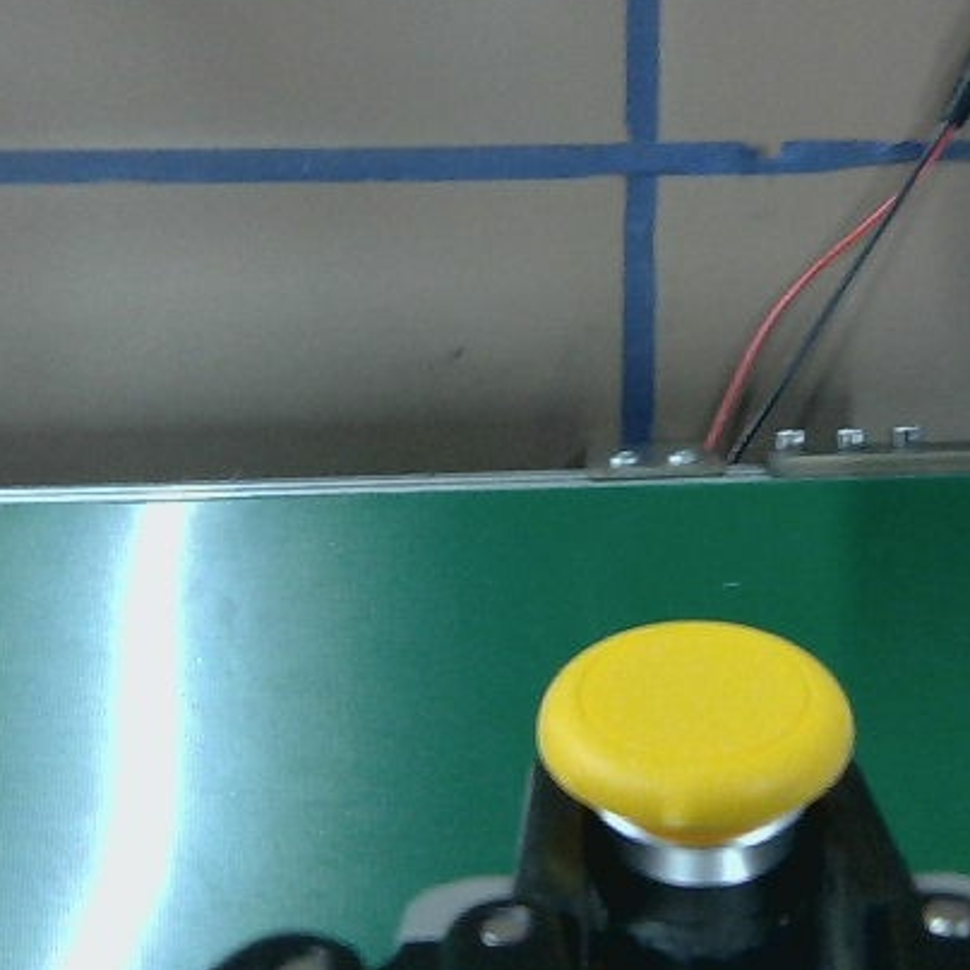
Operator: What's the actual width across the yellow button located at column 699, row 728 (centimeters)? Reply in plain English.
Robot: Width-wise, the yellow button located at column 699, row 728 comes in at 3.7cm.
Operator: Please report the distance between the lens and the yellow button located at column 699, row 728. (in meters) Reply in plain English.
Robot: Relative to the camera, the yellow button located at column 699, row 728 sits at a depth of 0.138m.
